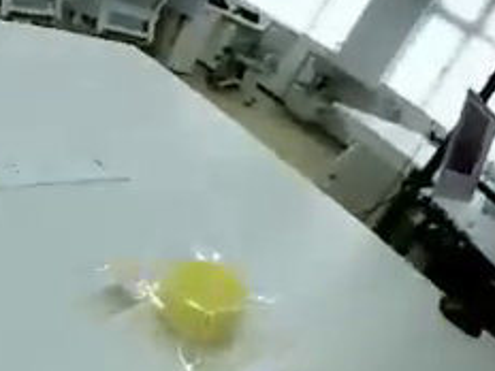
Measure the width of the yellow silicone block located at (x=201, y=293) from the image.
7.2 cm
